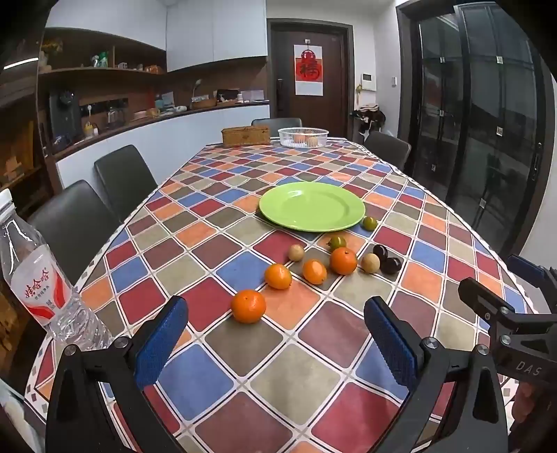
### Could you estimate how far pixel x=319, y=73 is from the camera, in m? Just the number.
1.94

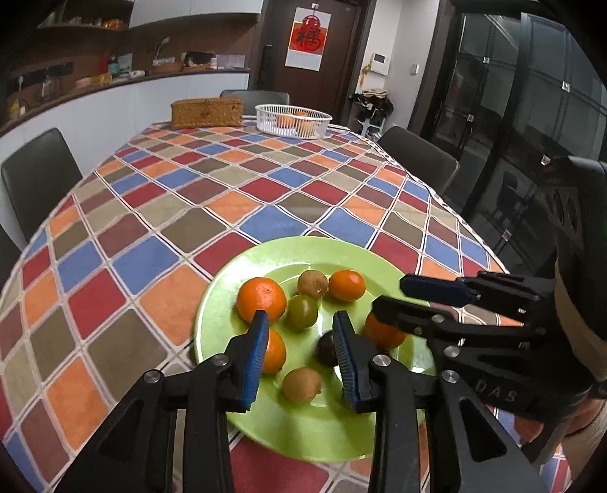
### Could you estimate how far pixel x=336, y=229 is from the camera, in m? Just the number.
0.32

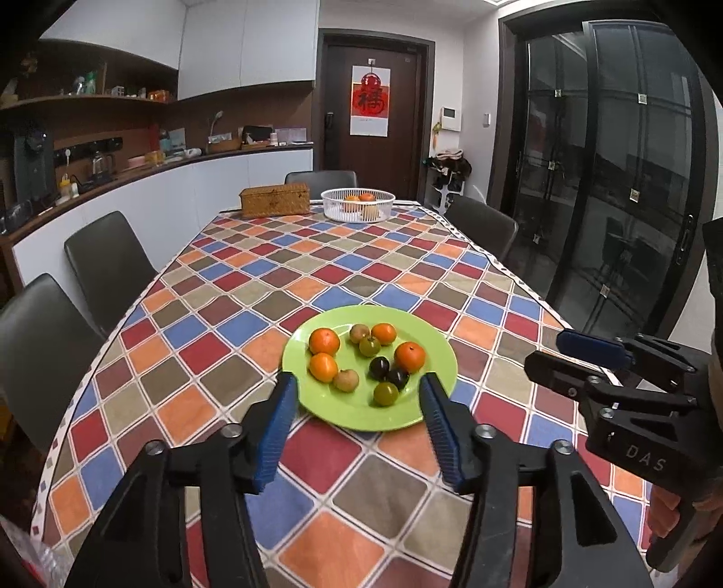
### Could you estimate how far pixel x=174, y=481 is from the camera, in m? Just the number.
0.06

